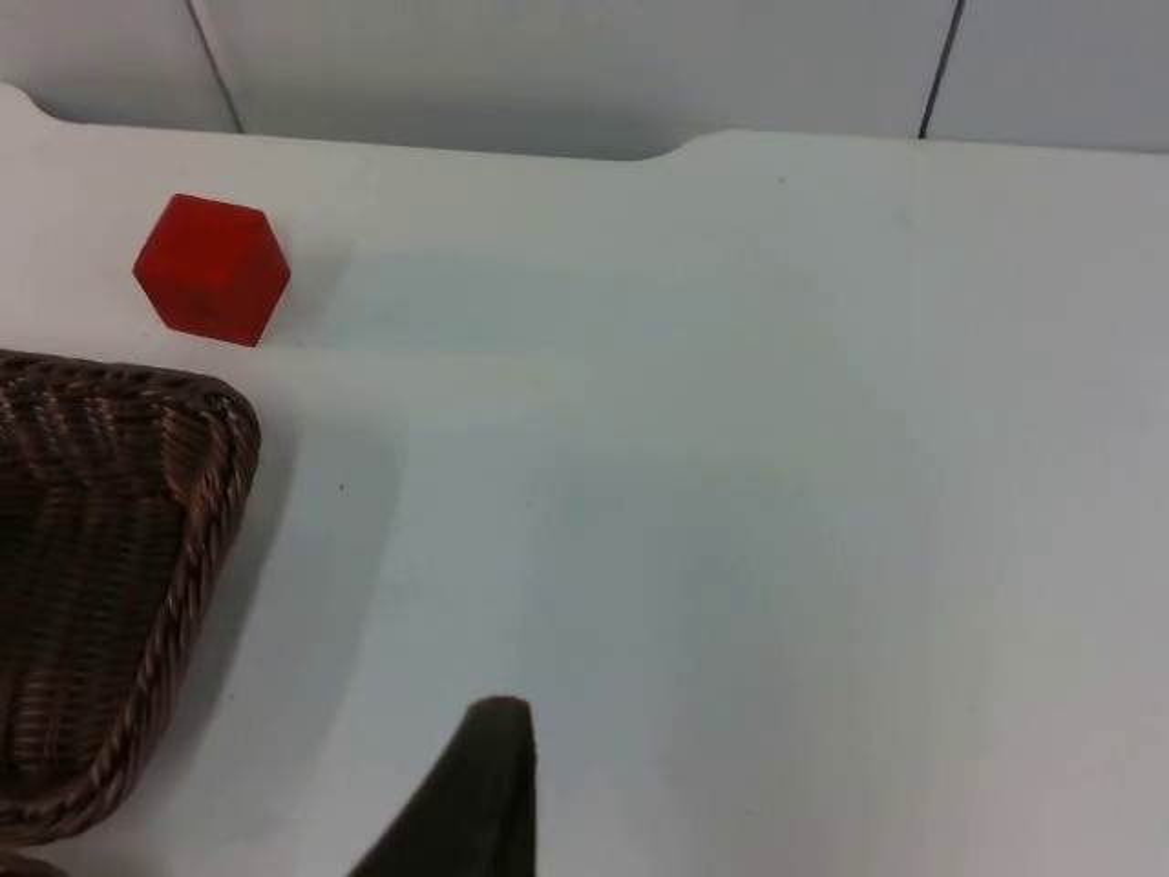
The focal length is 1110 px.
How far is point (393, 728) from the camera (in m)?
0.47
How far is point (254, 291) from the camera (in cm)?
55.2
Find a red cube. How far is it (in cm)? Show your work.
Position in the image: (212, 271)
Opposite edges: (141, 251), (286, 287)
Apparent size = sqrt((286 - 141)^2 + (287 - 251)^2) = 149 px
Real size: about 7.1 cm
Depth = focal length * real size / apparent size = 1110 * 7.1 / 149 = 52.9 cm
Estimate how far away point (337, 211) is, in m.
0.61
